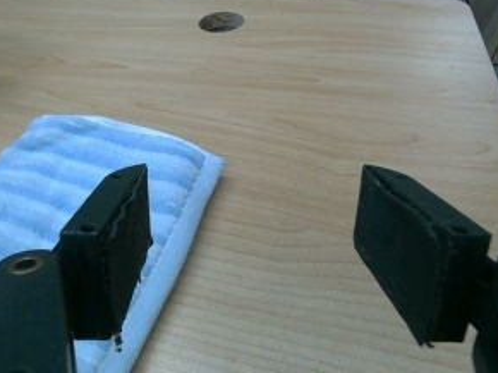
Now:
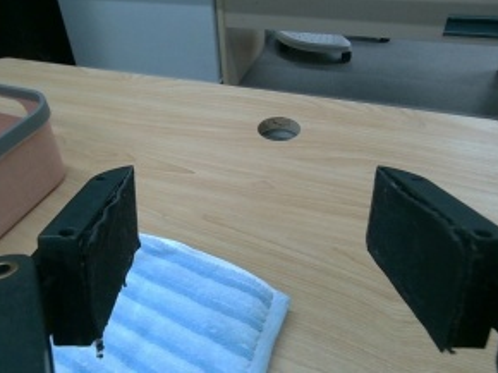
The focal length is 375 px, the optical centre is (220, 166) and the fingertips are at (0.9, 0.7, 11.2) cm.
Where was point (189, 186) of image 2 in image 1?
[123, 79]
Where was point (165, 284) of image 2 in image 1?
[87, 160]
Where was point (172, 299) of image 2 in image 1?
[95, 173]
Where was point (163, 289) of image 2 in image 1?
[85, 165]
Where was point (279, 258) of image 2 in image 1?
[217, 132]
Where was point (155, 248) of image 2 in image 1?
[74, 125]
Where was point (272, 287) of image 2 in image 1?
[203, 150]
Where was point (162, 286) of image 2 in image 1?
[83, 162]
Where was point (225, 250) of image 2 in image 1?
[157, 126]
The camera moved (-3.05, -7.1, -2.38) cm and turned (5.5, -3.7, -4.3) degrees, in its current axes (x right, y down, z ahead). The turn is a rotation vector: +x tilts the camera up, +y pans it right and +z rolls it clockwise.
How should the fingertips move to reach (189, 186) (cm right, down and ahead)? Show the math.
Match in image 1: (123, 79)
Lens distortion: small
Without the rotation = (123, 79) rotated by (-5.5, 3.7, 4.3) degrees = (155, 111)
Shift in y = 111 - 186 = -75 px
Pixels from centre = 111 - 166 = -55 px
Depth = (focal length * move down - pixels from centre * move ahead) / shift = (375 * (-7.1) - (-55) * (-2.38)) / (-75) = (-2662.5 - 130.9) / (-75) = -2793.4 / (-75) = 37.2 cm
Right of the camera = (x - centre x) * depth / focal length = (189 - 220) * 37.2 / 375 = -3.1 cm
Down from the camera = (y - centre y) * depth / focal length = (186 - 166) * 37.2 / 375 = 2.0 cm
From the fingertips = (right, down, depth) - fingertips = (-3.1, 2.0, 37.2) - (0.9, 0.7, 11.2) = (-4.0, 1.3, 26.0) cm
Between the fingers? no
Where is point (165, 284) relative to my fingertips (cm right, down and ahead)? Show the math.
Match in image 1: (87, 160)
Lens distortion: small
Without the rotation = (87, 160) rotated by (-5.5, 3.7, 4.3) degrees = (113, 187)
Shift in y = 187 - 284 = -97 px
Pixels from centre = 187 - 166 = 21 px
Depth = (focal length * move down - pixels from centre * move ahead) / shift = (375 * (-7.1) - 21 * (-2.38)) / (-97) = (-2662.5 - (-49.98)) / (-97) = -2612.52 / (-97) = 26.9 cm
Right of the camera = (x - centre x) * depth / focal length = (165 - 220) * 26.9 / 375 = -3.9 cm
Down from the camera = (y - centre y) * depth / focal length = (284 - 166) * 26.9 / 375 = 8.5 cm
From the fingertips = (right, down, depth) - fingertips = (-3.9, 8.5, 26.9) - (0.9, 0.7, 11.2) = (-4.8, 7.8, 15.7) cm
Between the fingers? no
